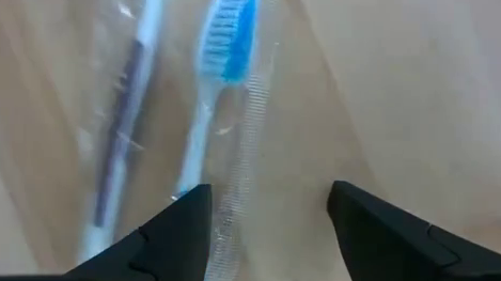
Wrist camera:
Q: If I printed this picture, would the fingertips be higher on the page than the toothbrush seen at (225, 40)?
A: no
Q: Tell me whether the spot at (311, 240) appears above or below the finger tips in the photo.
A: below
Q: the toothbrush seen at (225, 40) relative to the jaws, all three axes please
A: left: 0.7 inches / up: 1.9 inches / forward: 0.5 inches
